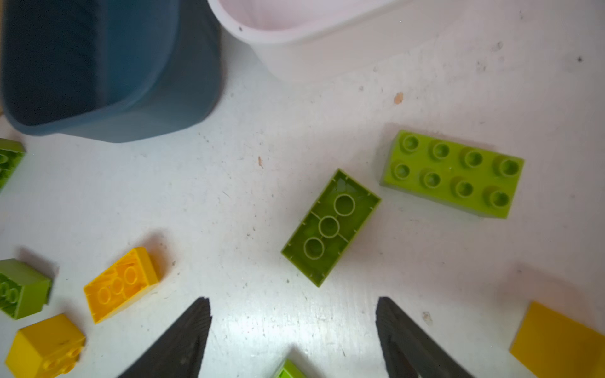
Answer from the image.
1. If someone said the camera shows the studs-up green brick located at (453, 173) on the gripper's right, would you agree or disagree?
Agree
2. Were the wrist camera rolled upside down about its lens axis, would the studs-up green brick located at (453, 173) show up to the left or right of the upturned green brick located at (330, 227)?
Left
